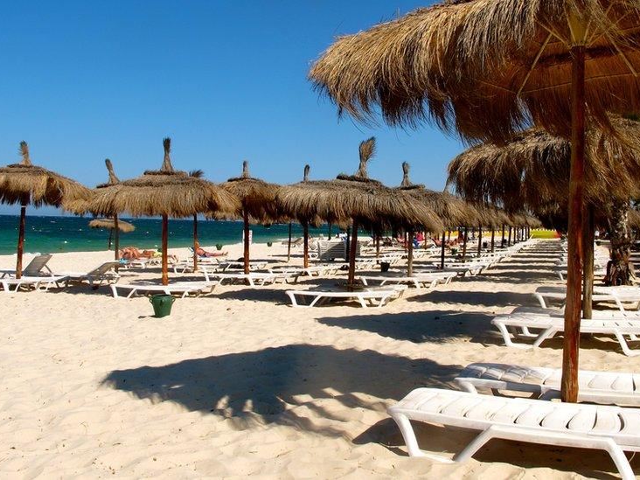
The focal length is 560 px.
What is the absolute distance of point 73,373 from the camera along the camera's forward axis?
190 inches

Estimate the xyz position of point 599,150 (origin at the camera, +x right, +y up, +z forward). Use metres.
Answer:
(3.12, 1.00, 6.21)

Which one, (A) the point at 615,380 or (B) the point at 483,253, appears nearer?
(A) the point at 615,380

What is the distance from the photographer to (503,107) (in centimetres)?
387

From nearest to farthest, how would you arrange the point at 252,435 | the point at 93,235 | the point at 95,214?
the point at 252,435, the point at 95,214, the point at 93,235

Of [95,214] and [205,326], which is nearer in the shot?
[205,326]

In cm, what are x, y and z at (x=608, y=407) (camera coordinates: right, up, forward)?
(147, -86, 283)

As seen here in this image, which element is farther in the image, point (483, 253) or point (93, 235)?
point (93, 235)

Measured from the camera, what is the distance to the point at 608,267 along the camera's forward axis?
34.5ft

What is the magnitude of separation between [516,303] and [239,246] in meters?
30.0

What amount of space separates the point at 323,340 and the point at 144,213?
4.83 meters

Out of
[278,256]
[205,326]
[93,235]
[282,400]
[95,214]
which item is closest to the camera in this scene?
[282,400]

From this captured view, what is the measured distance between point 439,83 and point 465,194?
502 centimetres

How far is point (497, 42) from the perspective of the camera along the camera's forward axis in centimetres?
236

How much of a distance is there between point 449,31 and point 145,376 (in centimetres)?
367

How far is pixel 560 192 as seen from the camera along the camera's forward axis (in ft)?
23.2

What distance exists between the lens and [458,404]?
2930 mm

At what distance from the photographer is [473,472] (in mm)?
2709

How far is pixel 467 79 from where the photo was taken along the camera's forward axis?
264 cm

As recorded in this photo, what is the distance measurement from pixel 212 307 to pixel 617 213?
7378 mm

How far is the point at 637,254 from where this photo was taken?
2397 centimetres

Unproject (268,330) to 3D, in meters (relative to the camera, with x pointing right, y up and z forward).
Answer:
(-0.61, -1.09, 6.69)

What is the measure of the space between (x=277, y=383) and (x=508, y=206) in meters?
4.82
